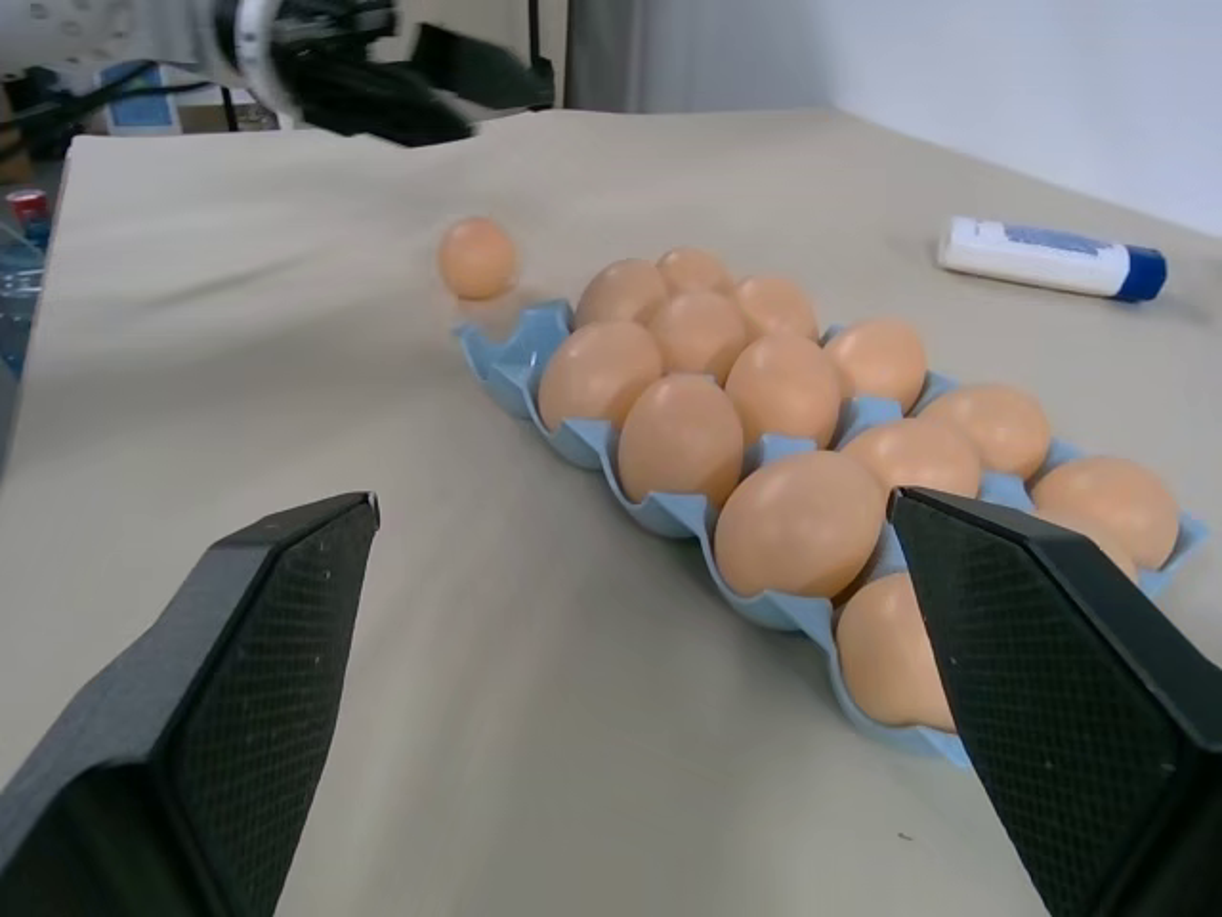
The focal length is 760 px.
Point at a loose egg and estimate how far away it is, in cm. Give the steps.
Position in the image: (478, 256)
Edges: (478, 218), (478, 302)
Apparent span = 302 - 218 = 84 px
Real span ~ 4.4 cm
Depth = focal length * real span / apparent span = 760 * 4.4 / 84 = 39.8 cm
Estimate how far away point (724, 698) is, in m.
0.211
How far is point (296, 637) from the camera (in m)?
0.076
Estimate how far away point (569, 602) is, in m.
0.238
